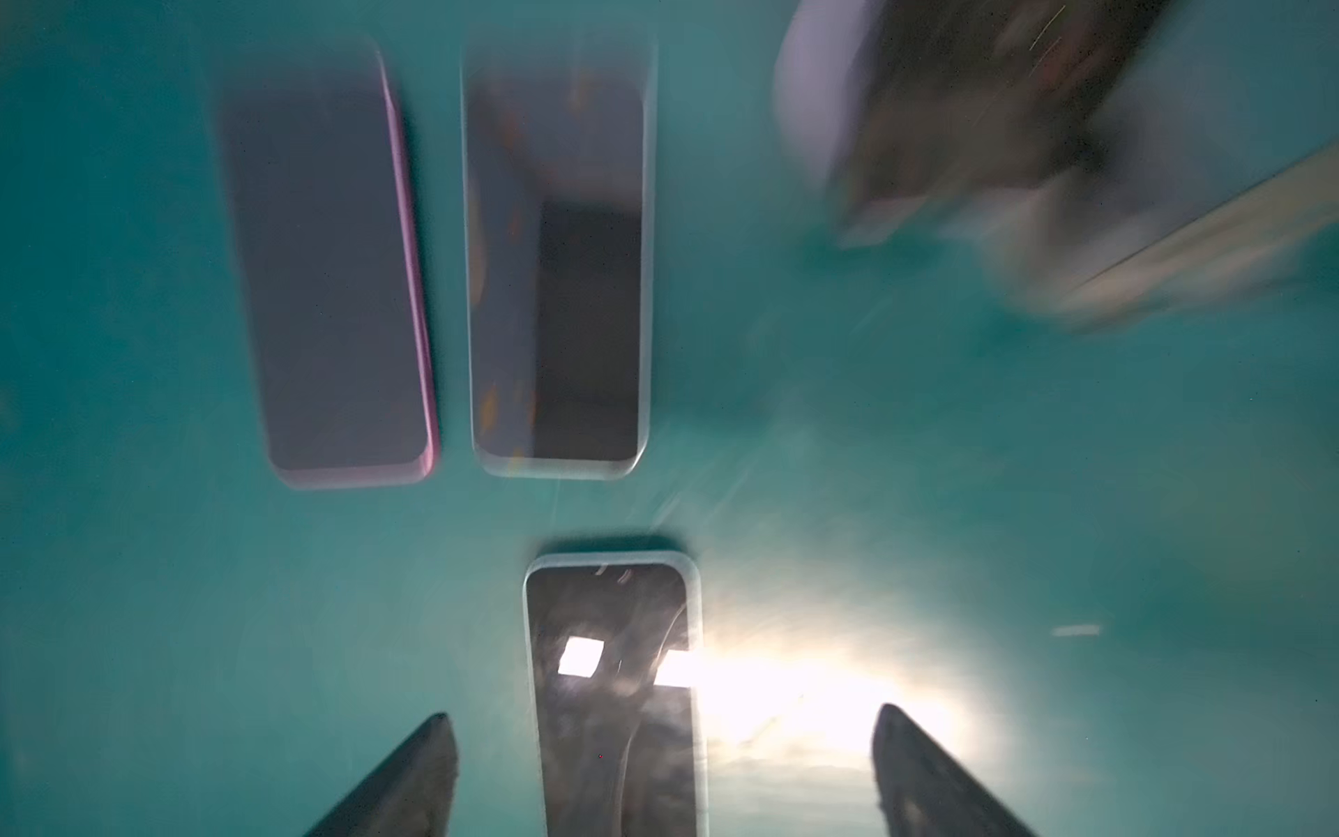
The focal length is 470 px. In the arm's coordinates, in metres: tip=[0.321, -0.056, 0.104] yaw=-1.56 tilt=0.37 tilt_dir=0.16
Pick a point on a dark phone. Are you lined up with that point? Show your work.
Dark phone: pixel (309, 126)
Where the gripper would land: (670, 563)
Gap right in the picture: about -0.144 m
Gap up in the picture: about 0.168 m
Picture right, in the arm's axes = (cos(yaw), sin(yaw)) = (cos(-1.56), sin(-1.56)) = (0.011, -1.000)
Picture up, in the arm's axes = (-sin(yaw), cos(yaw)) = (1.000, 0.011)
Move = gap right * picture right + gap up * picture up = -0.144 * (0.011, -1.000) + 0.168 * (1.000, 0.011) = (0.166, 0.146) m
New position = tip + move = (0.321, -0.056) + (0.166, 0.146) = (0.487, 0.090) m
Length of the move = sqrt(0.166^2 + 0.146^2) = 0.221 m
Lined up (within 0.02 m)? 0.221 >= 0.02, so no
